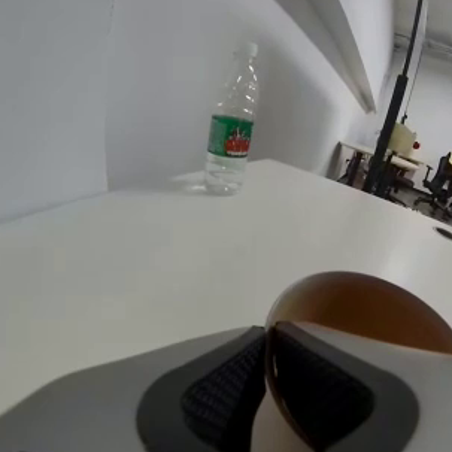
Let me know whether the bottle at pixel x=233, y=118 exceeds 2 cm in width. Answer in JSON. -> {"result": true}
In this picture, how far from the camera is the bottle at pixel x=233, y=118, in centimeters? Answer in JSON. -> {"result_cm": 30.1}
